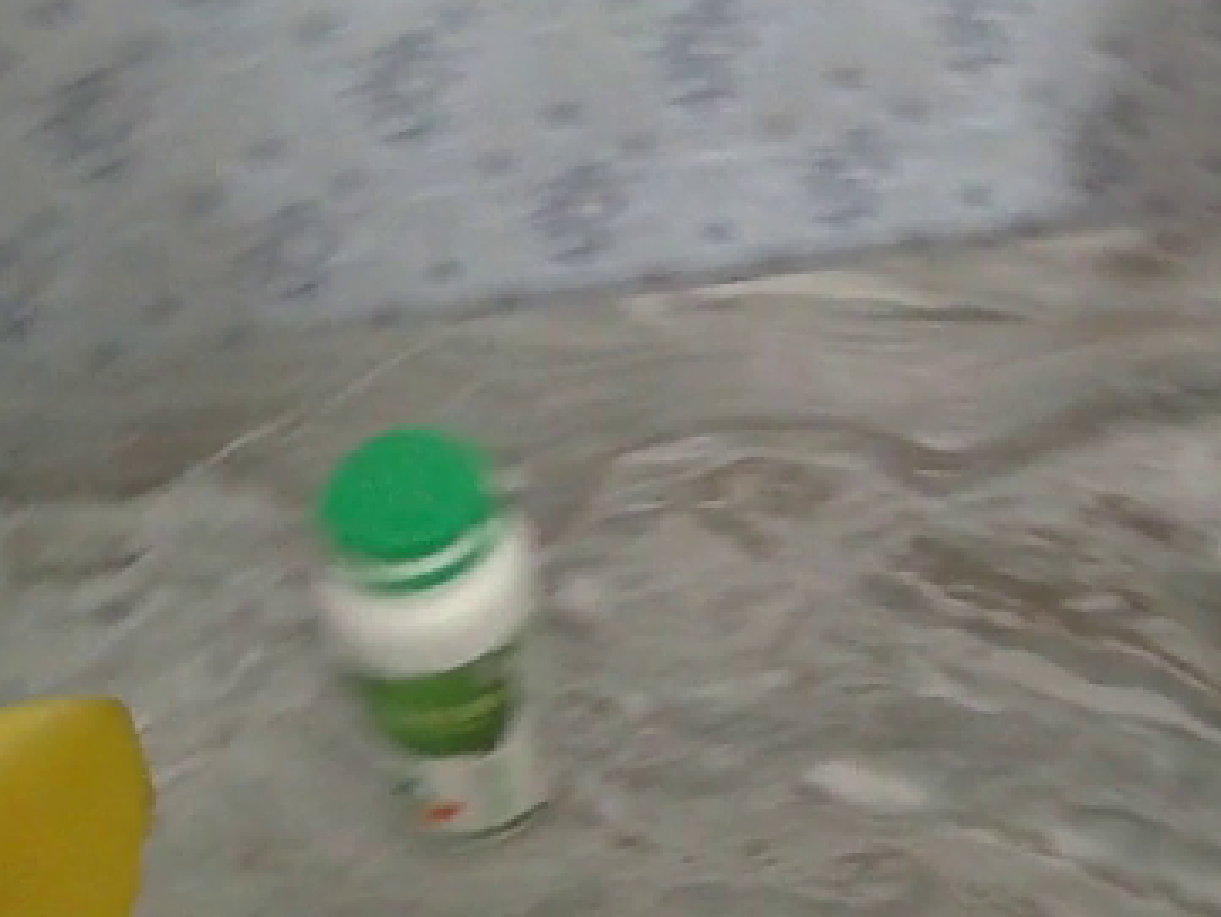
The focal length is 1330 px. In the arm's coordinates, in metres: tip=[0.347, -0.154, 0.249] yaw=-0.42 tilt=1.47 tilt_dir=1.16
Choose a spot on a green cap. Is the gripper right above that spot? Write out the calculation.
Green cap: pixel (407, 492)
Going straight down, the gripper lands: below the picture
Gap right in the picture ≈ -0.094 m
Gap up in the picture ≈ 0.174 m
Picture right, in the arm's axes = (cos(yaw), sin(yaw)) = (cos(-0.42), sin(-0.42)) = (0.913, -0.408)
Picture up, in the arm's axes = (-sin(yaw), cos(yaw)) = (0.408, 0.913)
Move = gap right * picture right + gap up * picture up = -0.094 * (0.913, -0.408) + 0.174 * (0.408, 0.913) = (-0.015, 0.197) m
Target = tip + move = (0.347, -0.154) + (-0.015, 0.197) = (0.332, 0.043) m
Length of the move = sqrt((-0.015)^2 + 0.197^2) = 0.198 m
Lined up (within 0.02 m)? 0.198 >= 0.02, so no
